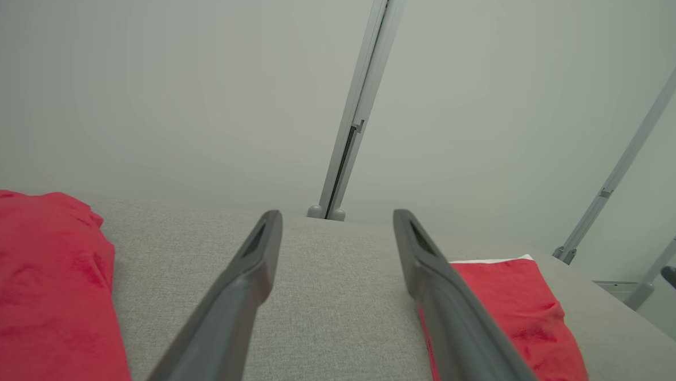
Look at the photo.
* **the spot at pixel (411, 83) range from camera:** 707 mm.
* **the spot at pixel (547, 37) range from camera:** 725 mm.
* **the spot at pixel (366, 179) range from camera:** 797 mm.
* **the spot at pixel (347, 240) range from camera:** 414 mm.
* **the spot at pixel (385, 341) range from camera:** 255 mm.
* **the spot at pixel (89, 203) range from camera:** 352 mm.
